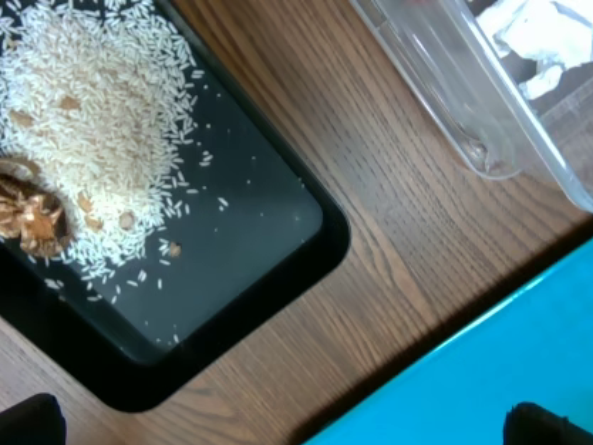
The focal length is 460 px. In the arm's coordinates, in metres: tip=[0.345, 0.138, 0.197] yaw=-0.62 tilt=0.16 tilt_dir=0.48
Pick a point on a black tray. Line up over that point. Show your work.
Black tray: at (263, 248)
Spot straight below the gripper: (262, 211)
Gap right in the image ≈ 0.000 m
Gap up in the image ≈ -0.024 m
Image right, in the arm's axes = (cos(yaw), sin(yaw)) = (cos(-0.62), sin(-0.62)) = (0.814, -0.581)
Image up, in the arm's axes = (-sin(yaw), cos(yaw)) = (0.581, 0.814)
Move = gap right × image right + gap up × image up = 0.000 × (0.814, -0.581) + (-0.024) × (0.581, 0.814) = (-0.014, -0.020) m
Target = tip + move = (0.345, 0.138) + (-0.014, -0.020) = (0.331, 0.118) m
Distance to move = √((-0.014)² + (-0.020)²) = 0.024 m
Already lined up (within 0.02 m)? 0.024 ≥ 0.02, so no
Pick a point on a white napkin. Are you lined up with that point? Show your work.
White napkin: at (561, 33)
Spot straight below the gripper: (262, 211)
Gap right in the image ≈ 0.148 m
Gap up in the image ≈ 0.099 m
Image right, in the arm's axes = (cos(yaw), sin(yaw)) = (cos(-0.62), sin(-0.62)) = (0.814, -0.581)
Image up, in the arm's axes = (-sin(yaw), cos(yaw)) = (0.581, 0.814)
Move = gap right × image right + gap up × image up = 0.148 × (0.814, -0.581) + 0.099 × (0.581, 0.814) = (0.178, -0.005) m
Target = tip + move = (0.345, 0.138) + (0.178, -0.005) = (0.523, 0.133) m
Distance to move = √(0.178² + (-0.005)²) = 0.178 m
Lined up (within 0.02 m)? 0.178 ≥ 0.02, so no
